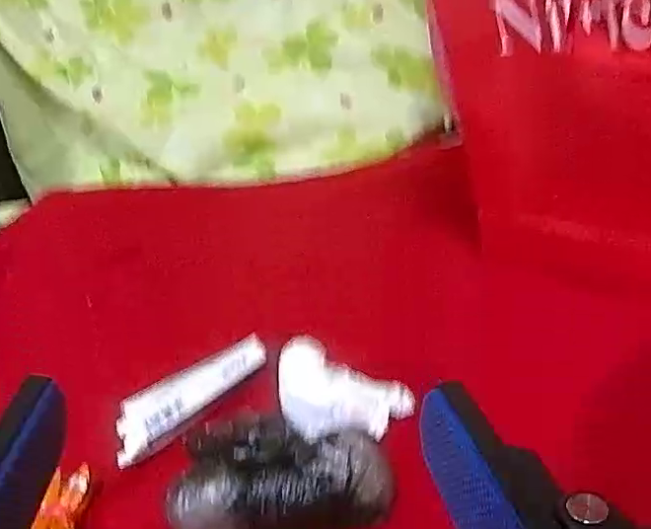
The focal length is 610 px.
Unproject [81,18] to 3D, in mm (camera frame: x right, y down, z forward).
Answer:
(-445, -457, 995)

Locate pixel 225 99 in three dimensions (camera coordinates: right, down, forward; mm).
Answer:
(-160, -269, 957)

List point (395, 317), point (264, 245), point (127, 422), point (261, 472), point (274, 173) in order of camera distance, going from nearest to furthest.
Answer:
point (261, 472), point (127, 422), point (395, 317), point (264, 245), point (274, 173)

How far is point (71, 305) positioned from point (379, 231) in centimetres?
37.5

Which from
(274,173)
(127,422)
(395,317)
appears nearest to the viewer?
(127,422)

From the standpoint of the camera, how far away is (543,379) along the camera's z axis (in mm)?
335

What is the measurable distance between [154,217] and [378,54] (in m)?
0.432

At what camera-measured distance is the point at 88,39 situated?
0.992 m

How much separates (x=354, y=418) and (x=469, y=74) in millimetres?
231

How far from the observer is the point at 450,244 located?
0.499 metres

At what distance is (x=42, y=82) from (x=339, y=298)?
77.3cm

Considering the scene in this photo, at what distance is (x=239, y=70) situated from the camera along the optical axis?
979 millimetres

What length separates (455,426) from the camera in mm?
108

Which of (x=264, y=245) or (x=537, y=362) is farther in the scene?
(x=264, y=245)

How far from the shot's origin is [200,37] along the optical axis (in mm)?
992

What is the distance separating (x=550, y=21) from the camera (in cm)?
31.8

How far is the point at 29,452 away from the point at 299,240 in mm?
532

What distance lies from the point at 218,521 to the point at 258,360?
14.9 centimetres

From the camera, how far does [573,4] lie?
0.301 metres

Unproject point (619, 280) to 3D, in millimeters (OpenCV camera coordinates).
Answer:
(193, 13, 364)

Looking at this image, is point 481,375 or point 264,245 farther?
point 264,245

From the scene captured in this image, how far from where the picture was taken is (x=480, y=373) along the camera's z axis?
0.359 m

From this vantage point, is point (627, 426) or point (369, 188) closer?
point (627, 426)
